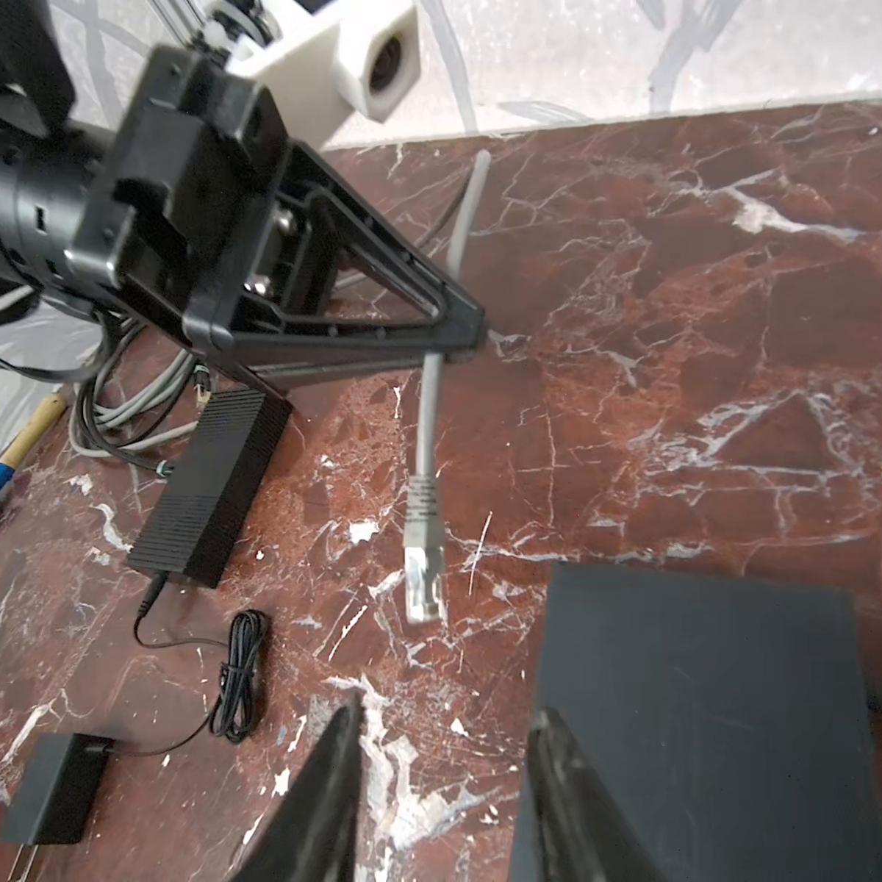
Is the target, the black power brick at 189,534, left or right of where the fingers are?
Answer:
Left.
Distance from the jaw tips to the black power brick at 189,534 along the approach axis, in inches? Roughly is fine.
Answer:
Approx. 8 inches.
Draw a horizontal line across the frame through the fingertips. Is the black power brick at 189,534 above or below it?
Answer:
Above.
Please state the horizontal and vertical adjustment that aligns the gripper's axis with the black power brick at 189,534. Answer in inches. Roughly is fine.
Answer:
Left 6 inches, then down 4 inches.
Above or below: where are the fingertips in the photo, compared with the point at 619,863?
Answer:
Above.
